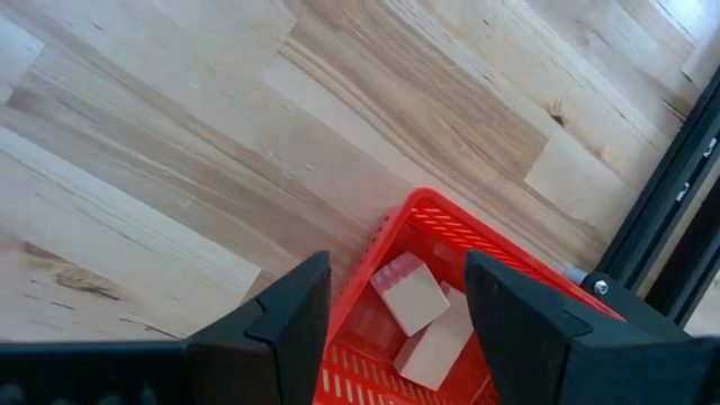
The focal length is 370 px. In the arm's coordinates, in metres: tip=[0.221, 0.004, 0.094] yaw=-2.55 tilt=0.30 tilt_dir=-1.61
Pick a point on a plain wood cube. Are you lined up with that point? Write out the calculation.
Plain wood cube: at (403, 281)
Spot straight below the gripper: (353, 213)
Error right in the picture ≈ 0.023 m
Error up in the picture ≈ -0.032 m
Picture right, in the arm's axes = (cos(yaw), sin(yaw)) = (cos(-2.55), sin(-2.55)) = (-0.830, -0.558)
Picture up, in the arm's axes = (-sin(yaw), cos(yaw)) = (0.558, -0.830)
Move = error right * picture right + error up * picture up = 0.023 * (-0.830, -0.558) + (-0.032) * (0.558, -0.830) = (-0.037, 0.014) m
Goal = tip + move = (0.221, 0.004) + (-0.037, 0.014) = (0.184, 0.018) m
Length of the move = sqrt((-0.037)^2 + 0.014^2) = 0.040 m
Lined up (within 0.02 m)? 0.040 >= 0.02, so no
